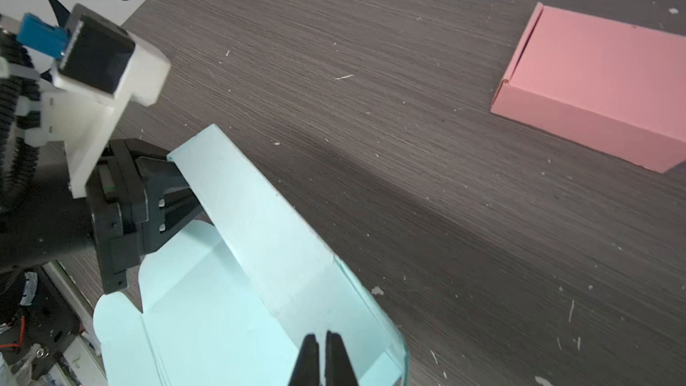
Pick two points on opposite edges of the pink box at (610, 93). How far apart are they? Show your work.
True span ≈ 11.0 cm
Edges: (596, 149), (629, 25)
Span in the image = √((629 - 596)² + (149 - 25)²) = 128 px
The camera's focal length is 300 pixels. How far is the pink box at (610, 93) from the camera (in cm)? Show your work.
Depth = focal length × true span / span in the image = 300 × 11.0 / 128 = 25.8 cm
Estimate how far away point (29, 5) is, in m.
0.493
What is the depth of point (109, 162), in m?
0.193
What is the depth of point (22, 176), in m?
0.161
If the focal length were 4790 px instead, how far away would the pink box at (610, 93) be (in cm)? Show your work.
Depth = focal length × true span / span in the image = 4790 × 11.0 / 128 = 411.6 cm
